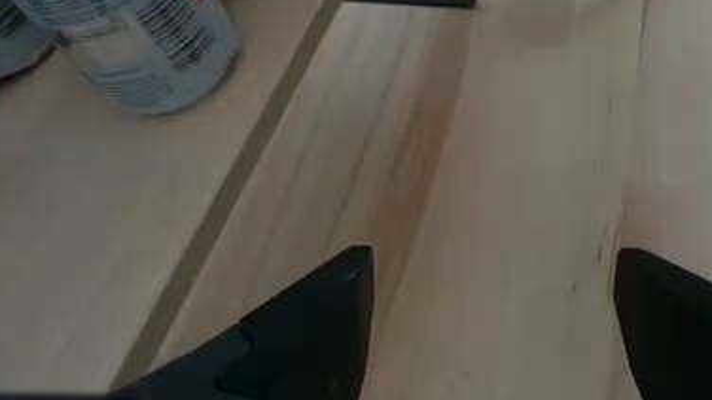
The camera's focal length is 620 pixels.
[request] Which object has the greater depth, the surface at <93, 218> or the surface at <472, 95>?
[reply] It's the surface at <472, 95>.
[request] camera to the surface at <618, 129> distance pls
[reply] 34.8 centimeters.
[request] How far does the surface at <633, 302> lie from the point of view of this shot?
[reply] Approximately 9.3 centimeters.
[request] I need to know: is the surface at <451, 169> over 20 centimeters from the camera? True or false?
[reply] true
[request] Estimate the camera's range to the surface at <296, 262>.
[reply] About 36.5 centimeters from the camera.
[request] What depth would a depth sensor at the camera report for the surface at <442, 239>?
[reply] 34.4 centimeters or so.
